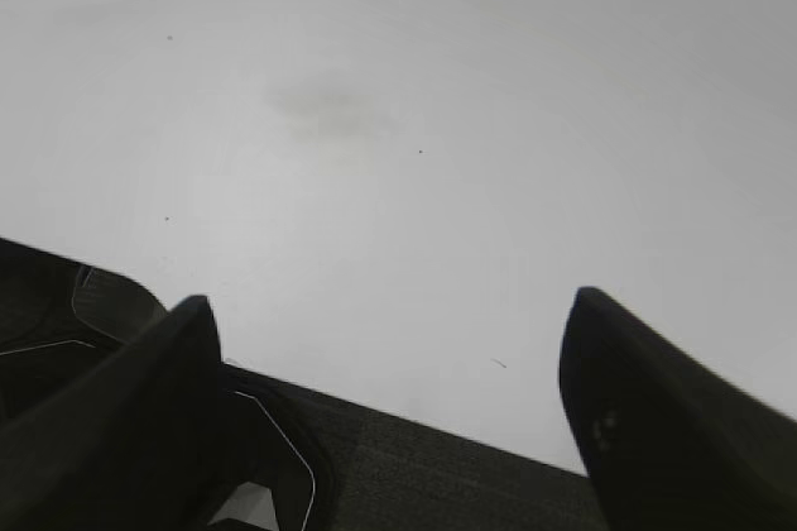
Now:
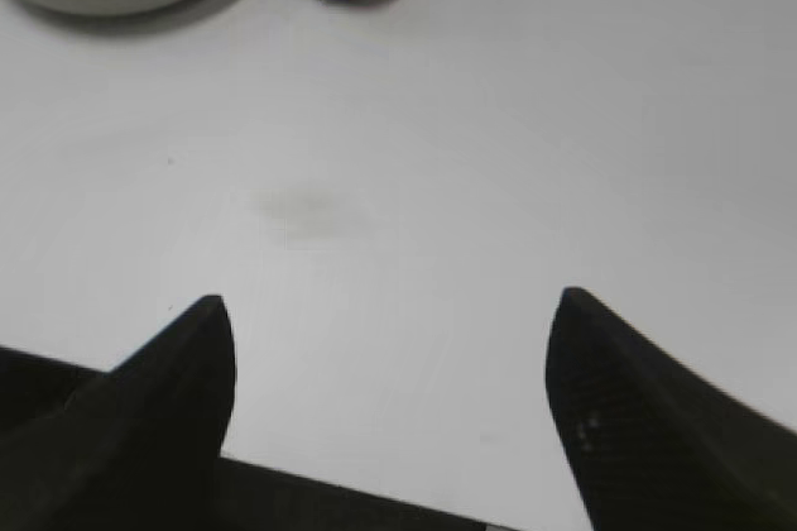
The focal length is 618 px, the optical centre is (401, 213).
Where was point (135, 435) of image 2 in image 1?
on the gripper
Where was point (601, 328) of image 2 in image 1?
on the gripper
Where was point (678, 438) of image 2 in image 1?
on the gripper
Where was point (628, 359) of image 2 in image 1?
on the gripper
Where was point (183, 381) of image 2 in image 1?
on the gripper
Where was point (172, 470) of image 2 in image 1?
on the gripper
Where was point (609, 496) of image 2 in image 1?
on the gripper
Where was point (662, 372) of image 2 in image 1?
on the gripper
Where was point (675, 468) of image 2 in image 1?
on the gripper
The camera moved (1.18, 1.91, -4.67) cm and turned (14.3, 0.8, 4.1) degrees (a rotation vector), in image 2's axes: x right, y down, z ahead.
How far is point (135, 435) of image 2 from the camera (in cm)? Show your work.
In image 1: it moves with the camera, so can't triangulate
Depth: about 7.8 cm
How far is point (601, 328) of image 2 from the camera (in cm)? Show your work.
In image 1: it moves with the camera, so can't triangulate
Depth: about 9.9 cm
